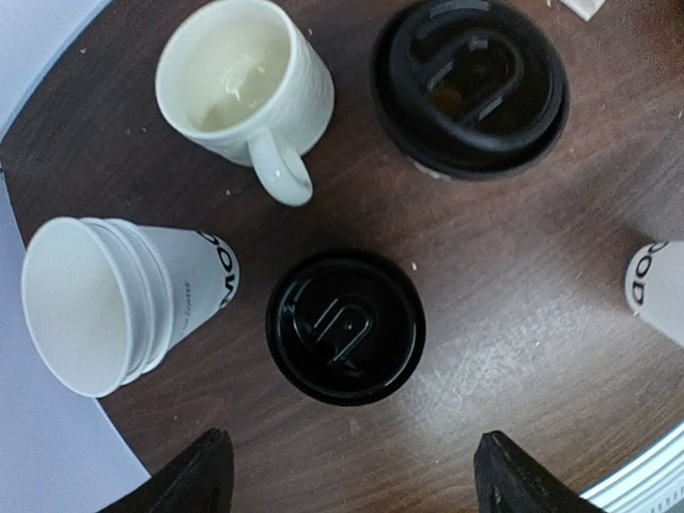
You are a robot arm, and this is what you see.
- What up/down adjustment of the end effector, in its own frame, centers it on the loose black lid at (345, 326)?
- down 3.2 cm
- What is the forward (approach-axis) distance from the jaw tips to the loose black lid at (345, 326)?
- around 11.4 cm
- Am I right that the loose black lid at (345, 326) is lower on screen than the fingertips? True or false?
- false
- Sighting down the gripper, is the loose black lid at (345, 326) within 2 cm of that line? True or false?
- false
